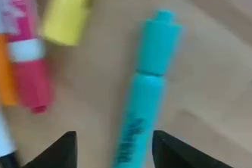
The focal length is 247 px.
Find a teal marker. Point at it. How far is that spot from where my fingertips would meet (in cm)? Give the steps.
Where the fingertips would meet: pixel (119, 144), depth ≈ 10.9 cm
Teal marker: pixel (137, 147), depth ≈ 12.8 cm
Forward = object depth − fingertip depth = 12.8 − 10.9 = 1.9 cm
Right of the fingertips ≈ 1.1 cm
Down from the fingertips ≈ 0.5 cm
Total distance = √(forward² + right² + down²) = √(1.9² + 1.1² + 0.5²) = 2.3 cm
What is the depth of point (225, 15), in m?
0.118
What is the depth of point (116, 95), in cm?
13.7
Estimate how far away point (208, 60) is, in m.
0.125
